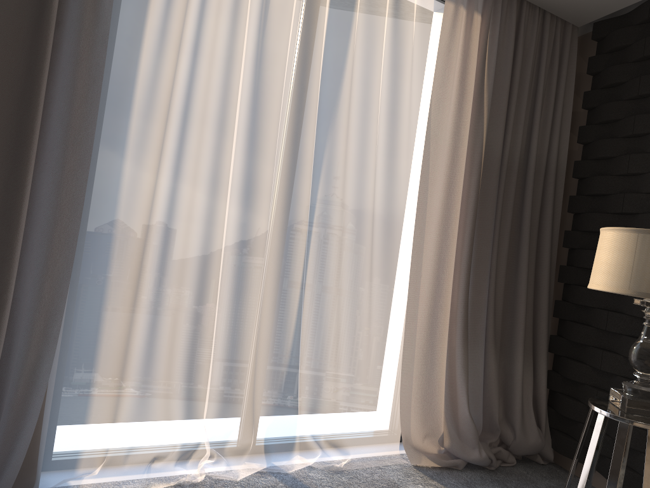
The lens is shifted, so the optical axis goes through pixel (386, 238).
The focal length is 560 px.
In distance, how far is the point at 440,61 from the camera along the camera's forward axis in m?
2.80

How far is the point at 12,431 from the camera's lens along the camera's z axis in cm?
184

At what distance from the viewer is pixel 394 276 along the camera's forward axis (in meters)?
2.75

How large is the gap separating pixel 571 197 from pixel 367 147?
128 centimetres

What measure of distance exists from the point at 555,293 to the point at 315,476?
5.61 feet

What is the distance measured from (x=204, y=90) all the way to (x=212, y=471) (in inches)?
62.2

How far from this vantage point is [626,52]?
2969mm

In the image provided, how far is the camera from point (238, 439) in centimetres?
233

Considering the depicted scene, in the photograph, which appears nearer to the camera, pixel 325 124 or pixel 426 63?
pixel 325 124

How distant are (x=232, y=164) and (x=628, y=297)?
6.41ft

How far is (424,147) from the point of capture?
9.11 feet

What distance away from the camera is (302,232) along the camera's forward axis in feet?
7.95

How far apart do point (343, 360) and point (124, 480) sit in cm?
101

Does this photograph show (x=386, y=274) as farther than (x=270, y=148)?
Yes

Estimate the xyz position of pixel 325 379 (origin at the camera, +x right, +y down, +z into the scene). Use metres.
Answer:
(-0.28, 0.65, 2.56)

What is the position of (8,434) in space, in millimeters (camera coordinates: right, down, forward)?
(-1238, 643, 1828)

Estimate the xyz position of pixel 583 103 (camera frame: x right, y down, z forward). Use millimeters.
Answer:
(1122, -768, 3174)

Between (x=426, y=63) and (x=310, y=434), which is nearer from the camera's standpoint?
(x=310, y=434)

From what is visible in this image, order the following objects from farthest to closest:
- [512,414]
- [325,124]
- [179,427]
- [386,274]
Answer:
1. [512,414]
2. [386,274]
3. [325,124]
4. [179,427]

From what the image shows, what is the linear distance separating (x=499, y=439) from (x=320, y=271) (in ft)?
4.54

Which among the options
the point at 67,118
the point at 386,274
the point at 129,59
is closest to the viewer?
the point at 67,118

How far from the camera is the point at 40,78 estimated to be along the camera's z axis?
5.92 ft

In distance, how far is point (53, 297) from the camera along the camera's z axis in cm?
189
